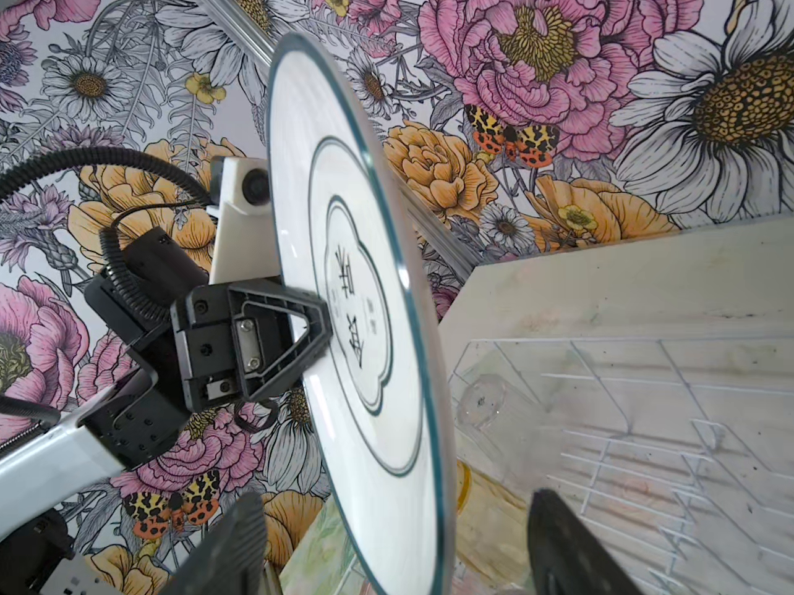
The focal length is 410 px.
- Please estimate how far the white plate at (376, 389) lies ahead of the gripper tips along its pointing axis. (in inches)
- 2.3 inches.
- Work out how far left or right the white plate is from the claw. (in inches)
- Left: 0.2 inches.
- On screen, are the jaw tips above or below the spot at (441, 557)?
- Above.
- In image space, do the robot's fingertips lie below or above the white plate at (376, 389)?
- Below.
